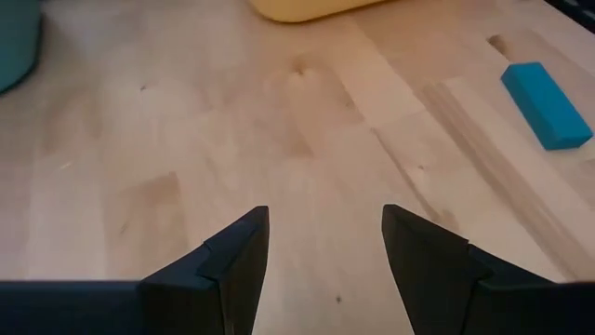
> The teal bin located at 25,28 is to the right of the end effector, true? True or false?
false
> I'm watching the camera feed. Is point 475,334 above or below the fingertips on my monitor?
below
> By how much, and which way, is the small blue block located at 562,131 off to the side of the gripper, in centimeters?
15.9 right
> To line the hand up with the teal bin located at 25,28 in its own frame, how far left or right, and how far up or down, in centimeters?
24.7 left, then 8.3 up
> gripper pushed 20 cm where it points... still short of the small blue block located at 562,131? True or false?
false
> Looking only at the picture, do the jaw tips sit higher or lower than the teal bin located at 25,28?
lower
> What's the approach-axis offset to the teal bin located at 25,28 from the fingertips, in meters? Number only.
0.186
